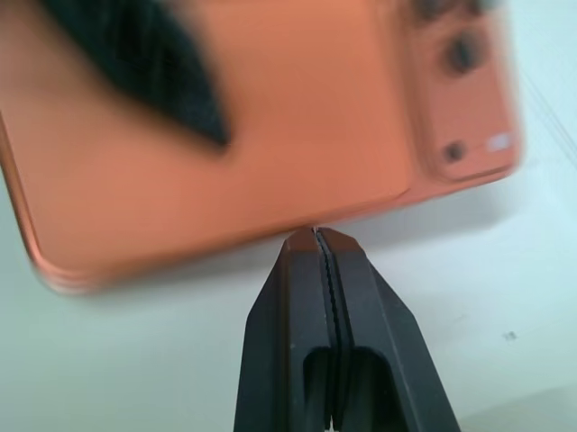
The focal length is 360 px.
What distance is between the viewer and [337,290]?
6.7cm

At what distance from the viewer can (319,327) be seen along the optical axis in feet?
0.197

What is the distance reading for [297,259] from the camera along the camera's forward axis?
0.073 metres

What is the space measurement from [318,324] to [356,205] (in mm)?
58

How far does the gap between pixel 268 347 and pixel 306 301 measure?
11 mm

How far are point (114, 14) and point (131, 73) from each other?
0.013m

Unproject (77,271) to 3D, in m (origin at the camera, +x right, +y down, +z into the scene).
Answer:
(-0.052, 0.014, 0.089)

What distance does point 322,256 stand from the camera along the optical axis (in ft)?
0.250

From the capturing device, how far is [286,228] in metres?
0.103

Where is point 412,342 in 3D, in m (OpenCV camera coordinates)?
(0.022, 0.021, 0.060)

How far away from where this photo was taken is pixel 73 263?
0.089 metres

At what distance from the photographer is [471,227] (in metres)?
0.141

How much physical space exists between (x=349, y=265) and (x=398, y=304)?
1.2 centimetres

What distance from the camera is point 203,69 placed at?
95 millimetres

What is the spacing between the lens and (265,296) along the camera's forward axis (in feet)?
0.227

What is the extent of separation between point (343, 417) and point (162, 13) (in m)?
0.100

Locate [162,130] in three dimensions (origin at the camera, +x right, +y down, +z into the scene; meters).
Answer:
(-0.034, -0.024, 0.100)

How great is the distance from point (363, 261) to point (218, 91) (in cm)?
6.0
